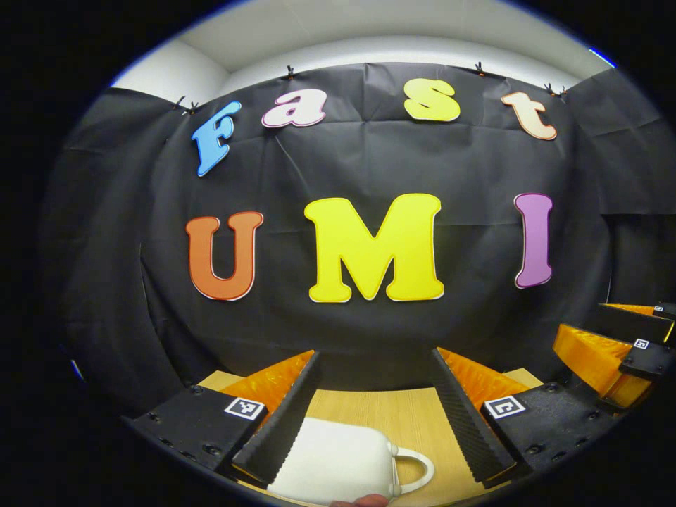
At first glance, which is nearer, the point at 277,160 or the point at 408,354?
the point at 408,354

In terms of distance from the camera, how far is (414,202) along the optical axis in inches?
19.61

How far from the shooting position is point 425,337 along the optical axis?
47.8 cm

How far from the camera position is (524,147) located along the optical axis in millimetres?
441

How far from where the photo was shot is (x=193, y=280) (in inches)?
23.49

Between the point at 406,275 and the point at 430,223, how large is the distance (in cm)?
15.3

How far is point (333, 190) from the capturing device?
533mm

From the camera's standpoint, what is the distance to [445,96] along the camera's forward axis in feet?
1.630

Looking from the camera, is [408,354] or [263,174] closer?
[408,354]

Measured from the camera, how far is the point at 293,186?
1.811ft

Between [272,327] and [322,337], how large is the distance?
140 millimetres

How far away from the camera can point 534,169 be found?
0.432m

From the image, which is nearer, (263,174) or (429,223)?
(429,223)

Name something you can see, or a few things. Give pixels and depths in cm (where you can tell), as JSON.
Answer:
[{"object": "white suitcase", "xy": [337, 462]}, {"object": "wooden table", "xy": [417, 412], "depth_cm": 40.1}, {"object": "black cloth wall", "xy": [382, 169], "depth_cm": 51.6}]

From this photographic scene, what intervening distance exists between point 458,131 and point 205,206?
79.7 centimetres

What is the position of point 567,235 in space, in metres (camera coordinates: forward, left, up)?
(0.399, -0.675, 0.067)

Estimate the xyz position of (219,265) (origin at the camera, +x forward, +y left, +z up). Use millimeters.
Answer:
(581, 346, -38)

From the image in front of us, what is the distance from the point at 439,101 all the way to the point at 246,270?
0.816m
